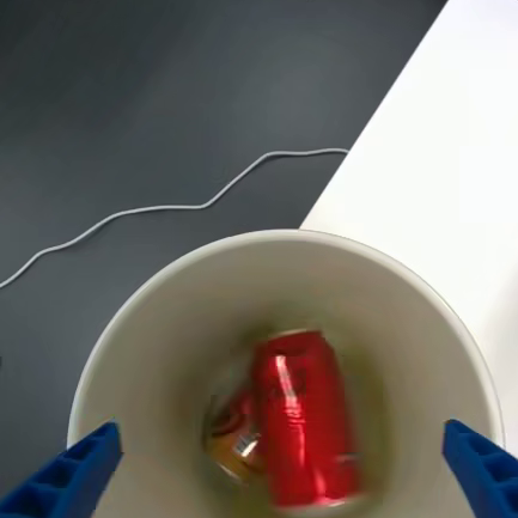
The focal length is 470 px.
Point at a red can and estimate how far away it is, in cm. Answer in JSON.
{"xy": [308, 449], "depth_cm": 33.7}
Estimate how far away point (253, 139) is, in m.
1.390
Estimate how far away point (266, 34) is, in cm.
147.2
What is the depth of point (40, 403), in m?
1.253
